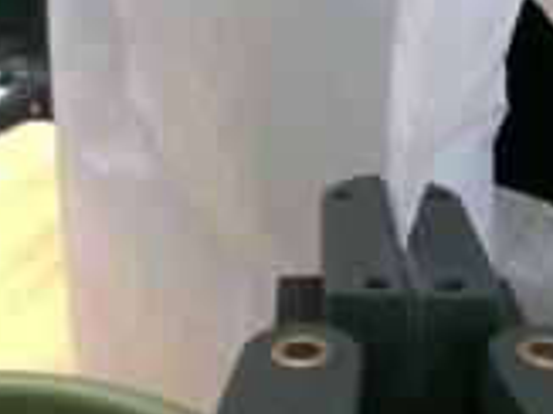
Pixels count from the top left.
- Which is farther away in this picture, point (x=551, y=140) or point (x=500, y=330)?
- Point (x=551, y=140).
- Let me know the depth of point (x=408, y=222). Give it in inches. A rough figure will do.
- 4 in.
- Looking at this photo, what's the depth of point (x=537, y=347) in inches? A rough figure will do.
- 3 in.
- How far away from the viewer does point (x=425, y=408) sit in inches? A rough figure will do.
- 3 in.
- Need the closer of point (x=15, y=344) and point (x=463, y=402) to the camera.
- Point (x=463, y=402).
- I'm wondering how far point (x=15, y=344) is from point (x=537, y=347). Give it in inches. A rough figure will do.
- 17 in.
